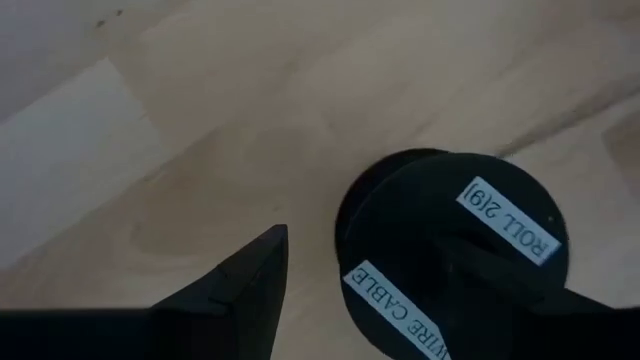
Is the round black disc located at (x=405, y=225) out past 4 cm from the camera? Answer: yes
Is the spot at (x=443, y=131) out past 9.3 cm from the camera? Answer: yes
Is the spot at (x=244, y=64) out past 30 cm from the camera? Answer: no
